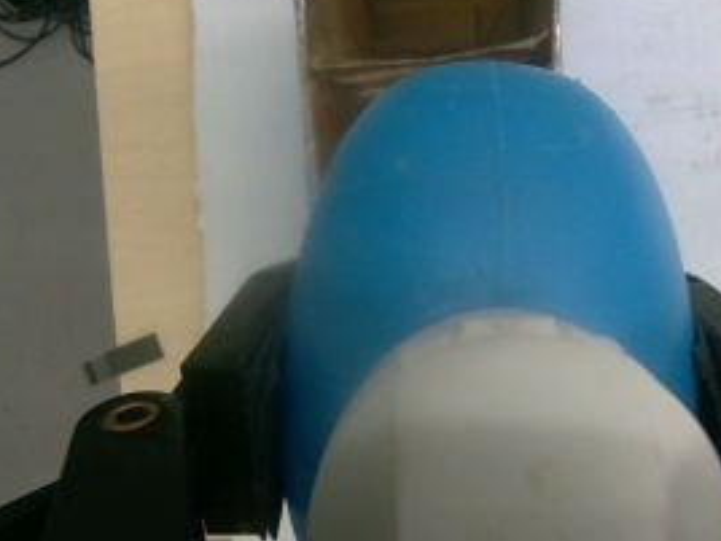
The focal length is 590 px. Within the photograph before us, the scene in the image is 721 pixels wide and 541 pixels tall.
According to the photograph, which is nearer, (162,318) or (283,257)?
(283,257)

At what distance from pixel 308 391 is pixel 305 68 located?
0.636ft

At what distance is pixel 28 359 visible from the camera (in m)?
1.242

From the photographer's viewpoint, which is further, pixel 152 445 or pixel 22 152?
pixel 22 152

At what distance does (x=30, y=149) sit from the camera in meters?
1.213

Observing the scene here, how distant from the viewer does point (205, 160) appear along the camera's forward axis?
1.435 feet

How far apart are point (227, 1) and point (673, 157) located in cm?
33.1

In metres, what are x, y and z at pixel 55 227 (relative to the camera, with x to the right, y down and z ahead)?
(-0.602, -0.086, 1.211)

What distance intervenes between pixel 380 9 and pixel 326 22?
0.479ft

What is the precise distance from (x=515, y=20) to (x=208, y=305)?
295 mm

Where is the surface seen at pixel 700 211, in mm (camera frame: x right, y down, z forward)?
(226, -39, 368)

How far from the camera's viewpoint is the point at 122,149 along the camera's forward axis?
462 mm

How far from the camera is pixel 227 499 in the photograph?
0.257 ft

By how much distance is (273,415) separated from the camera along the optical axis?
0.267ft

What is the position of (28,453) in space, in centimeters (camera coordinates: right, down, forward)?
(-67.5, 37.4, 125.7)

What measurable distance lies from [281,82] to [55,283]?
981 mm

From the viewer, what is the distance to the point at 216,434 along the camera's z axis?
76 mm

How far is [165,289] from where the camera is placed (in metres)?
0.462

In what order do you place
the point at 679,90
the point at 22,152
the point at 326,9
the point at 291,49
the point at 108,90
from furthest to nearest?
the point at 22,152 > the point at 108,90 > the point at 291,49 > the point at 679,90 > the point at 326,9

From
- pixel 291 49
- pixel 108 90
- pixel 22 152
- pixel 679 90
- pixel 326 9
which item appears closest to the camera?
pixel 326 9

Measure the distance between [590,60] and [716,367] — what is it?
35.2 centimetres

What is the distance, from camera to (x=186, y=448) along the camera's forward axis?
0.224 ft

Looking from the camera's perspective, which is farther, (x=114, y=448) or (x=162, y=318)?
(x=162, y=318)
